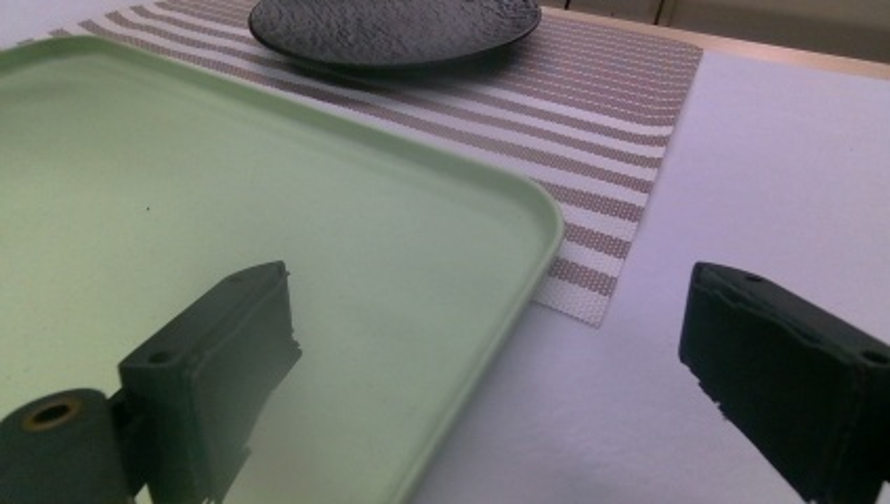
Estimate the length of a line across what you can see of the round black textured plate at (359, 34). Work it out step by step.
True span ≈ 17.7 cm
Opposite edges: (255, 34), (525, 34)
Span in the image = 525 − 255 = 270 px
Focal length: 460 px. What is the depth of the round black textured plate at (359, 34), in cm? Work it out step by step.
Distance from the camera = focal length × true span ÷ span in the image = 460 × 17.7 ÷ 270 = 30.2 cm
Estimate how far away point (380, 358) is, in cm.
14.8
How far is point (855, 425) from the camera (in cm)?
6.1
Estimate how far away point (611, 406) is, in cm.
13.8
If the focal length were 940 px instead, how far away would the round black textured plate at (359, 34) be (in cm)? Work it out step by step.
Distance from the camera = focal length × true span ÷ span in the image = 940 × 17.7 ÷ 270 = 61.6 cm
